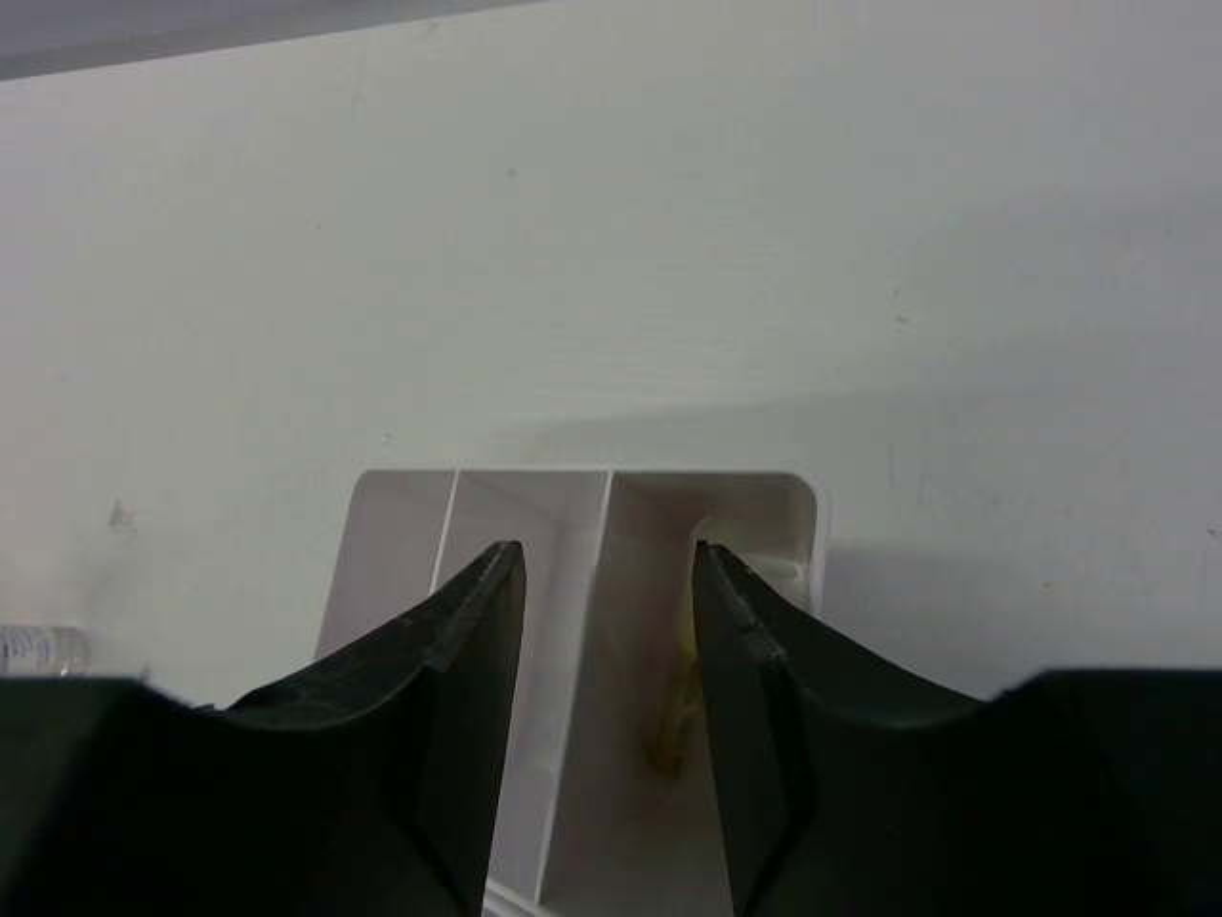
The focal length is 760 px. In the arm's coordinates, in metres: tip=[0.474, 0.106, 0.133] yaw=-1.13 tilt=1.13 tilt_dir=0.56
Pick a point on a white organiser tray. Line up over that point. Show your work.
White organiser tray: at (600, 835)
Going straight down, the gripper lands at: (640, 577)
Offset right in the image ≈ -0.011 m
Offset up in the image ≈ -0.059 m
Image right, in the arm's axes = (cos(yaw), sin(yaw)) = (cos(-1.13), sin(-1.13)) = (0.427, -0.904)
Image up, in the arm's axes = (-sin(yaw), cos(yaw)) = (0.904, 0.427)
Move = offset right * image right + offset up * image up = -0.011 * (0.427, -0.904) + (-0.059) * (0.904, 0.427) = (-0.058, -0.015) m
Target = tip + move = (0.474, 0.106) + (-0.058, -0.015) = (0.416, 0.091) m
Length of the move = sqrt((-0.058)^2 + (-0.015)^2) = 0.060 m
Lined up before moving (within 0.02 m)? 0.060 >= 0.02, so no
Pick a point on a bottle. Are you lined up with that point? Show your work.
Bottle: at (31, 650)
Going straight down, the gripper lands at: (640, 577)
Offset right in the image ≈ -0.279 m
Offset up in the image ≈ -0.017 m
Image right, in the arm's axes = (cos(yaw), sin(yaw)) = (cos(-1.13), sin(-1.13)) = (0.427, -0.904)
Image up, in the arm's axes = (-sin(yaw), cos(yaw)) = (0.904, 0.427)
Move = offset right * image right + offset up * image up = -0.279 * (0.427, -0.904) + (-0.017) * (0.904, 0.427) = (-0.135, 0.245) m
Target = tip + move = (0.474, 0.106) + (-0.135, 0.245) = (0.339, 0.351) m
Length of the move = sqrt((-0.135)^2 + 0.245^2) = 0.280 m
Lined up (within 0.02 m)? 0.280 >= 0.02, so no
